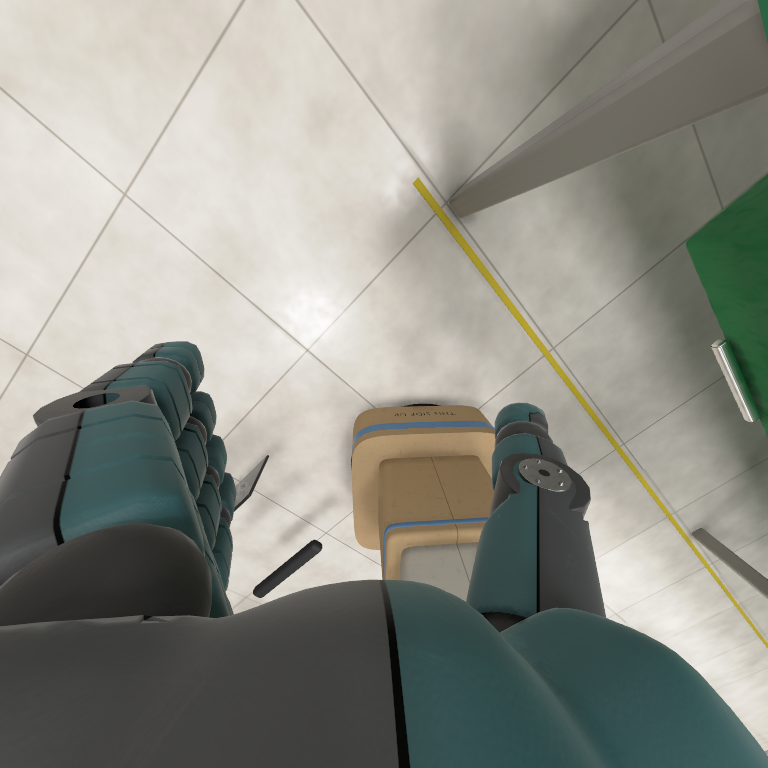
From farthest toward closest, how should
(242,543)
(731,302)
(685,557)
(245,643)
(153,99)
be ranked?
(685,557) → (242,543) → (153,99) → (731,302) → (245,643)

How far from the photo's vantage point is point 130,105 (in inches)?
26.18

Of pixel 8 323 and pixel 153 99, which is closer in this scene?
pixel 153 99

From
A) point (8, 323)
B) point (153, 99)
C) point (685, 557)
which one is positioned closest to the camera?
point (153, 99)

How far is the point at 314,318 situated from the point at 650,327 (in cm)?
115.5

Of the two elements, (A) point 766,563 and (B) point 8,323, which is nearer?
(B) point 8,323

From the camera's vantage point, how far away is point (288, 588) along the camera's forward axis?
4.615ft

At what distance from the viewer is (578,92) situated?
28.26 inches

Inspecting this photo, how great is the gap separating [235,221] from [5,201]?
21.95 inches

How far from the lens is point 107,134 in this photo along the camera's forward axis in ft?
2.239

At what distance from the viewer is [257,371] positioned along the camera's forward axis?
947 mm

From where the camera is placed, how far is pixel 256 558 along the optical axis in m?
1.304

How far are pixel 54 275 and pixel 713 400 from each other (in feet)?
7.550

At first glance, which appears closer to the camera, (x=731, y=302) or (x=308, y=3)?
(x=731, y=302)

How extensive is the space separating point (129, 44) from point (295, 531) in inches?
60.88

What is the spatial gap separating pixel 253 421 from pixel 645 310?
1.415 metres

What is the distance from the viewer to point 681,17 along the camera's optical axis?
67.6 cm

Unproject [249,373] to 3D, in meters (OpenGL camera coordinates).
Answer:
(-0.450, 0.035, -0.948)

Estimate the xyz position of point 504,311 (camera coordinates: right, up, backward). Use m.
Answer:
(0.395, 0.238, -0.929)

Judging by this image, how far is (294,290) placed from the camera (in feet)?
2.804

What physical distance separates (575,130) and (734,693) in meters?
4.484

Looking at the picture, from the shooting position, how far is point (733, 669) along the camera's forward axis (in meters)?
2.192

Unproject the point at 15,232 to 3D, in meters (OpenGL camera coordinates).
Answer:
(-0.970, 0.399, -0.746)
